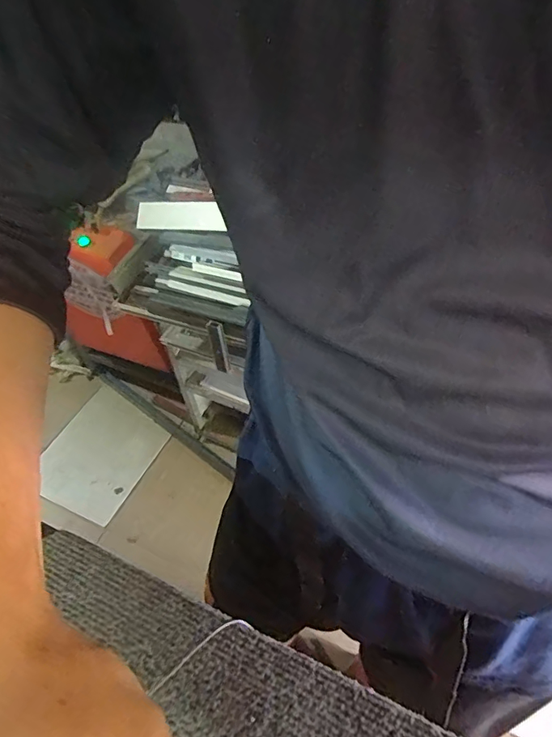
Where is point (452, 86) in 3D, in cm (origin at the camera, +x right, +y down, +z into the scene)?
(5.8, -9.3, 15.8)

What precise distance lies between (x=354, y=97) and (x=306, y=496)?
0.249 meters

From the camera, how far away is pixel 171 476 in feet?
5.202

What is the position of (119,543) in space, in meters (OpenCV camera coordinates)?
(-0.474, 0.526, 1.401)

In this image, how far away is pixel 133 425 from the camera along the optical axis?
1.672 meters

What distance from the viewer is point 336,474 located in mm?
288

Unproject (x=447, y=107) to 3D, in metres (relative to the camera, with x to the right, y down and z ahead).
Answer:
(0.058, -0.089, 0.162)

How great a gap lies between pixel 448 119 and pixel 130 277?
105.7 cm

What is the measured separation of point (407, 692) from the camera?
1.458 feet

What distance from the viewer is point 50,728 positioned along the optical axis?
0.537ft

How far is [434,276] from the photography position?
202 mm

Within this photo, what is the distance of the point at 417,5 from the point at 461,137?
43mm

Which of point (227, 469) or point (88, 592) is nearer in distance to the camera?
point (88, 592)

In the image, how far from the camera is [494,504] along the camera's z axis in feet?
0.827

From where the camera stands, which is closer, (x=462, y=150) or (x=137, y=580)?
(x=462, y=150)

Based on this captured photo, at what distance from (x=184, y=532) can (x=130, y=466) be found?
0.968 feet

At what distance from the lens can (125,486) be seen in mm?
1538

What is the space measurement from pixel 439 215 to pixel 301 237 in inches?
2.45

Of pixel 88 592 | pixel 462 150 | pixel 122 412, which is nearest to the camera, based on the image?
pixel 462 150

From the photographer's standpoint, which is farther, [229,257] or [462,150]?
[229,257]

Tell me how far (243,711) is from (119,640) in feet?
0.289

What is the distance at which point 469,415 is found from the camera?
22.8 cm

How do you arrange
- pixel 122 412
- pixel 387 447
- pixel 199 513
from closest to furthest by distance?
pixel 387 447
pixel 199 513
pixel 122 412
